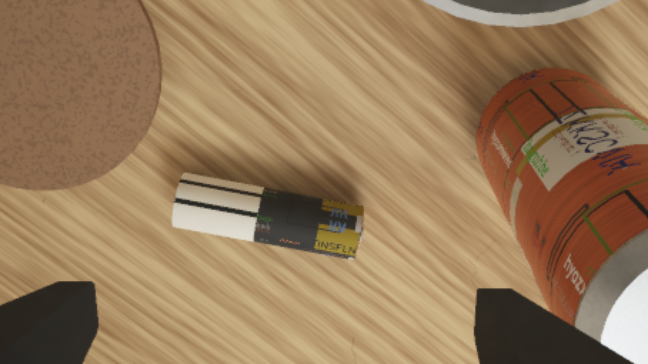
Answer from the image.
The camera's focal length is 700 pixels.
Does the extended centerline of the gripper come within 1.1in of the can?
No.
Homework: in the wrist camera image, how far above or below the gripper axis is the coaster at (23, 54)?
Up by 0.4in.
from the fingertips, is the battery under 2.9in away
No.
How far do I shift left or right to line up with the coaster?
Left by 4.4in.
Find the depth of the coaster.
Approx. 10.1in.
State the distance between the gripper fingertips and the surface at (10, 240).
Approx. 8.7in.
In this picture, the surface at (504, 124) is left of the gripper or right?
Right.
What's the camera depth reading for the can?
Approx. 5.2in.
